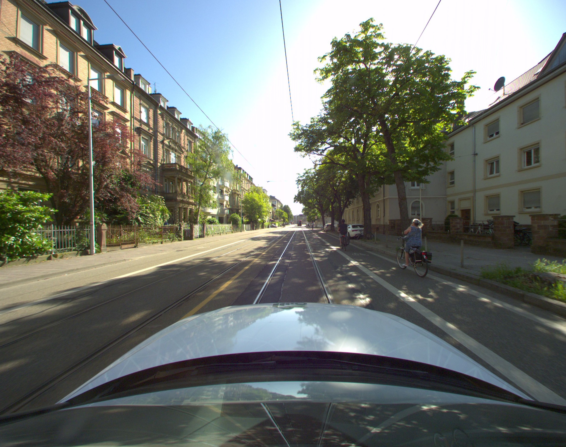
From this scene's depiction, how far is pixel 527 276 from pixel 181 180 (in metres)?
29.3

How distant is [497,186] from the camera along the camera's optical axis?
16665mm

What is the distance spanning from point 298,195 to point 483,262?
40345 mm

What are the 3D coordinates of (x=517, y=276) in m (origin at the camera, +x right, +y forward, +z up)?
(5.28, 4.85, -1.23)

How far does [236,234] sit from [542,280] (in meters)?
28.8

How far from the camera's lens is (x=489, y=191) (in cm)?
1744

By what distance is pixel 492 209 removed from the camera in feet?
58.3

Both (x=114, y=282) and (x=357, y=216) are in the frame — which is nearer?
(x=114, y=282)

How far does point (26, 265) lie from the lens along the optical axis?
802 centimetres

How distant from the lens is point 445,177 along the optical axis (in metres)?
22.3

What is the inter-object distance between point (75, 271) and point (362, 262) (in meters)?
10.4

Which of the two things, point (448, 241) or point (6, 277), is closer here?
point (6, 277)

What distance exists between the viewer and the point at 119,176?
14042mm

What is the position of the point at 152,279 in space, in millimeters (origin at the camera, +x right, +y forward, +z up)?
(-3870, 6074, -1628)

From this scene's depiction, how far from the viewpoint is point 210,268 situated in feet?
24.9

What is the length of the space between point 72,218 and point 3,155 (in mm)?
3607

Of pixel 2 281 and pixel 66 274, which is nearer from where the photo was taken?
pixel 2 281

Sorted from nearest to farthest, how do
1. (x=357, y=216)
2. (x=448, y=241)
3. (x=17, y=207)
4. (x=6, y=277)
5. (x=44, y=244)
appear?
1. (x=6, y=277)
2. (x=17, y=207)
3. (x=44, y=244)
4. (x=448, y=241)
5. (x=357, y=216)

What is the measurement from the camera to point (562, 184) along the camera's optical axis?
12557mm

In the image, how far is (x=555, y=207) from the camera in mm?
12914

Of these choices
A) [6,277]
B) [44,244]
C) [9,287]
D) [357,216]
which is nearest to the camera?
[9,287]

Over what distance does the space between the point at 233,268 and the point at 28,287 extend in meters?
5.41

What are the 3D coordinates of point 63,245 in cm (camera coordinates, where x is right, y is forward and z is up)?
(-1127, 1070, -115)
